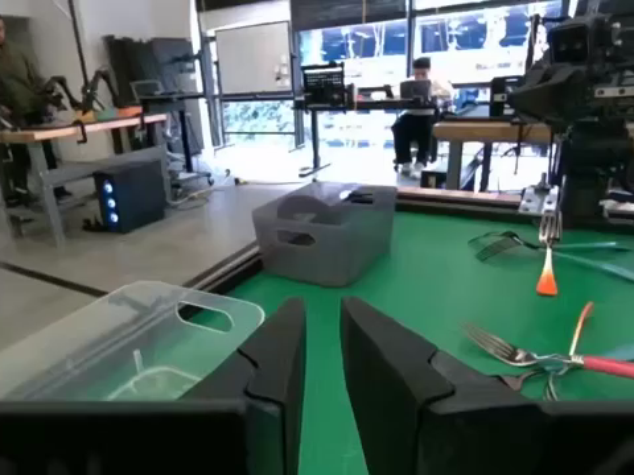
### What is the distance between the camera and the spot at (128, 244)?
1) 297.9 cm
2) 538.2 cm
1

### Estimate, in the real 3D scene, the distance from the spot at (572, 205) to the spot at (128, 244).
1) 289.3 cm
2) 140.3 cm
1

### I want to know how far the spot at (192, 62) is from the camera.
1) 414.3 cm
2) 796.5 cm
1

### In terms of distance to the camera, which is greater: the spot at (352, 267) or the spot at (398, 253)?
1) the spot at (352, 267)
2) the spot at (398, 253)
2

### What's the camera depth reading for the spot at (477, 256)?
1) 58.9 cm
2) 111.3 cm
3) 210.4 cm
1

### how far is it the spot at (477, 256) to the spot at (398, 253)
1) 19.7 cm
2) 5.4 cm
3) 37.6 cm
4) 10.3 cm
4

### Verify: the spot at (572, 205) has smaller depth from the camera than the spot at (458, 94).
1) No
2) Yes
2

